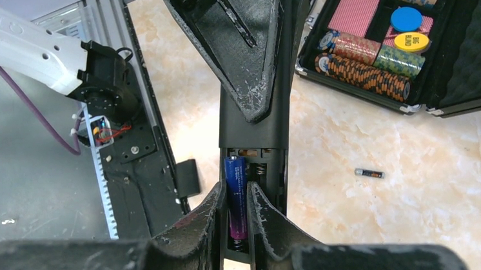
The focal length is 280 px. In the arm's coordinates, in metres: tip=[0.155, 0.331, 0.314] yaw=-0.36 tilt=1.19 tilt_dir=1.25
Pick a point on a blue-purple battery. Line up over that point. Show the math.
Blue-purple battery: pixel (235, 198)
Spot straight below the gripper: (237, 187)
Gap right in the image ≈ 0.001 m
Gap up in the image ≈ -0.007 m
Image right, in the arm's axes = (cos(yaw), sin(yaw)) = (cos(-0.36), sin(-0.36)) = (0.936, -0.352)
Image up, in the arm's axes = (-sin(yaw), cos(yaw)) = (0.352, 0.936)
Move = gap right × image right + gap up × image up = 0.001 × (0.936, -0.352) + (-0.007) × (0.352, 0.936) = (-0.002, -0.007) m
New position = tip + move = (0.155, 0.331) + (-0.002, -0.007) = (0.153, 0.324) m
Distance to move = √((-0.002)² + (-0.007)²) = 0.007 m
Lined up already (within 0.02 m)? 0.007 < 0.02, so yes
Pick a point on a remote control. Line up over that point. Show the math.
Remote control: pixel (271, 131)
Spot straight below the gripper: (237, 187)
Gap right in the image ≈ 0.020 m
Gap up in the image ≈ 0.024 m
Image right, in the arm's axes = (cos(yaw), sin(yaw)) = (cos(-0.36), sin(-0.36)) = (0.936, -0.352)
Image up, in the arm's axes = (-sin(yaw), cos(yaw)) = (0.352, 0.936)
Move = gap right × image right + gap up × image up = 0.020 × (0.936, -0.352) + 0.024 × (0.352, 0.936) = (0.027, 0.015) m
New position = tip + move = (0.155, 0.331) + (0.027, 0.015) = (0.182, 0.346) m
Distance to move = √(0.027² + 0.015²) = 0.031 m
Lined up already (within 0.02 m)? 0.031 ≥ 0.02, so no
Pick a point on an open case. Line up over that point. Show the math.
Open case: pixel (480, 50)
Spot straight below the gripper: (237, 187)
Gap right in the image ≈ 0.319 m
Gap up in the image ≈ 0.228 m
Image right, in the arm's axes = (cos(yaw), sin(yaw)) = (cos(-0.36), sin(-0.36)) = (0.936, -0.352)
Image up, in the arm's axes = (-sin(yaw), cos(yaw)) = (0.352, 0.936)
Move = gap right × image right + gap up × image up = 0.319 × (0.936, -0.352) + 0.228 × (0.352, 0.936) = (0.379, 0.101) m
New position = tip + move = (0.155, 0.331) + (0.379, 0.101) = (0.534, 0.432) m
Distance to move = √(0.379² + 0.101²) = 0.392 m
Lined up already (within 0.02 m)? 0.392 ≥ 0.02, so no
